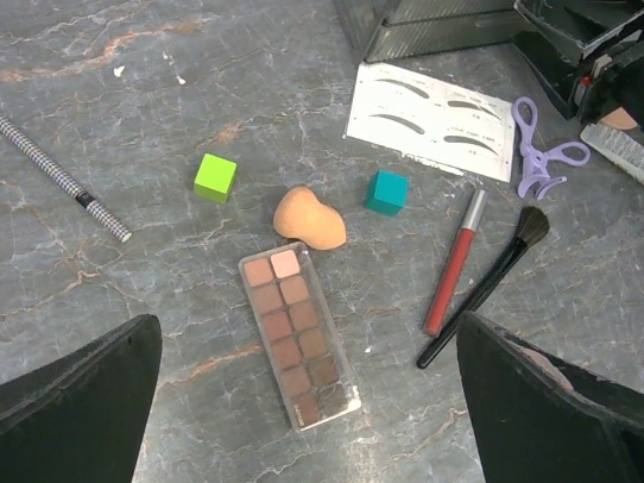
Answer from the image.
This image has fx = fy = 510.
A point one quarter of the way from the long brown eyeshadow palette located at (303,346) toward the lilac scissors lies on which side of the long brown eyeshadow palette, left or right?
right
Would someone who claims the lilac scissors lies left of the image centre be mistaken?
yes
